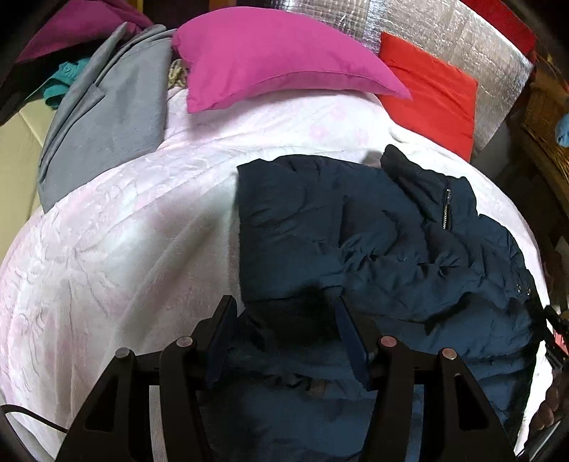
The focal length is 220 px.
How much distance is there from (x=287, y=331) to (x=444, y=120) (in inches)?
28.23

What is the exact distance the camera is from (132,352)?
65 millimetres

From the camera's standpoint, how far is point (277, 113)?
31.0cm

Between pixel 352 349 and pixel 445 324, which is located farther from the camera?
pixel 445 324

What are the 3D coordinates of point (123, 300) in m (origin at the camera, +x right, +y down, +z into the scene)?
(-0.147, 0.052, 0.154)

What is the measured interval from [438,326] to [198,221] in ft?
0.754

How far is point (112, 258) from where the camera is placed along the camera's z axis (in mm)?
173

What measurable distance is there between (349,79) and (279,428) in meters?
0.427

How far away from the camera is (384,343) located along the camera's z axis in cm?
7.2

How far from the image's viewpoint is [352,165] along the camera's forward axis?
256 mm

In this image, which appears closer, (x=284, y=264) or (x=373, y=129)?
(x=284, y=264)

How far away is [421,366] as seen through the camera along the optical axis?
63mm

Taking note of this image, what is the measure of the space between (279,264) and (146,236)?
14.4cm

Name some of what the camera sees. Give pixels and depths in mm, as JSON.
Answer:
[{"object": "dark blue padded jacket", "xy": [356, 227], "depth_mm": 174}, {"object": "magenta pillow", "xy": [277, 60], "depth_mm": 201}, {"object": "pale pink bedspread", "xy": [125, 231], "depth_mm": 190}, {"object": "red cushion", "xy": [430, 89], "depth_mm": 431}]

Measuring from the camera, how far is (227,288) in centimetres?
17.5

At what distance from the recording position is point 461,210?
9.20 inches

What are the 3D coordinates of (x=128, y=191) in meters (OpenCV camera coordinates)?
(-0.199, -0.067, 0.221)
